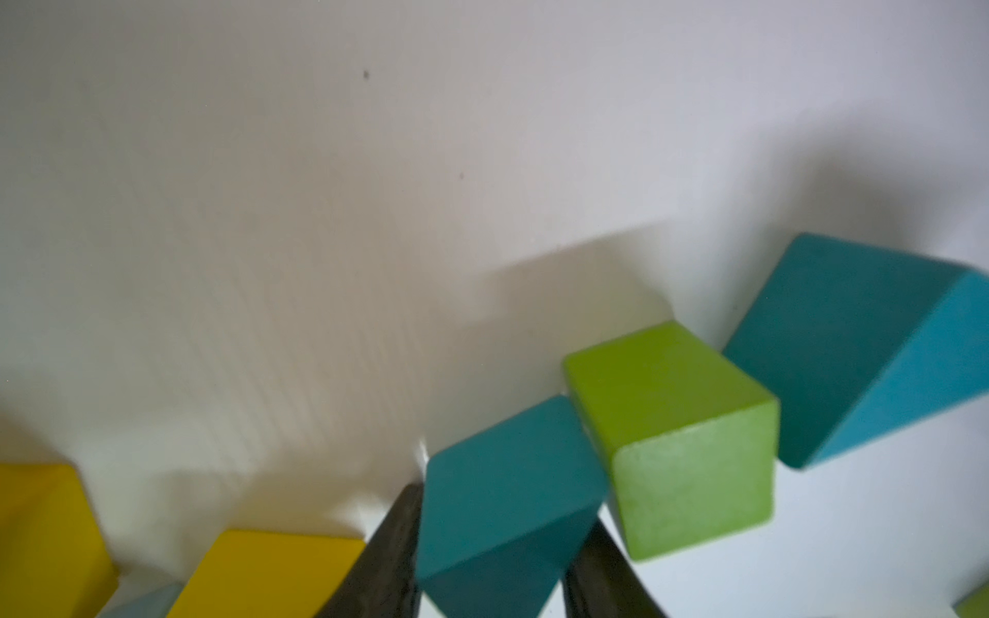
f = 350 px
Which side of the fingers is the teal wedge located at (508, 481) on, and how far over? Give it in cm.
The off-center distance of the teal wedge located at (508, 481) from the gripper centerline is 0.3 cm to the right.
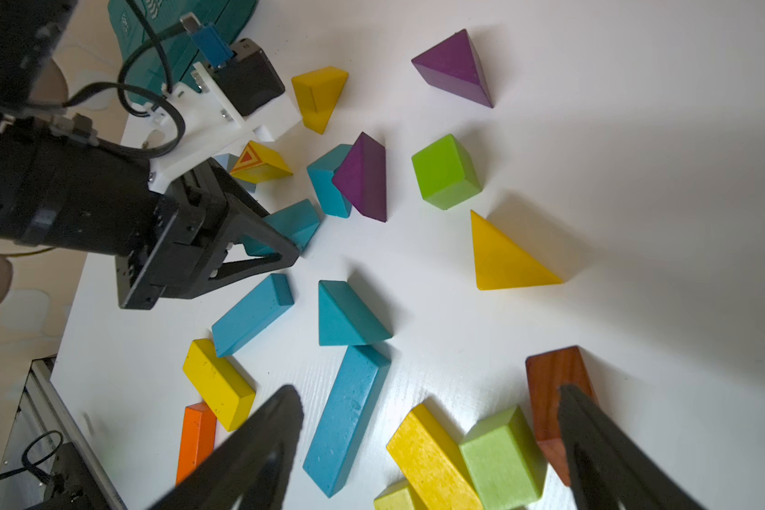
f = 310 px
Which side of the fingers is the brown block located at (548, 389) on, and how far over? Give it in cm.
The off-center distance of the brown block located at (548, 389) from the gripper centerline is 6.2 cm to the right.
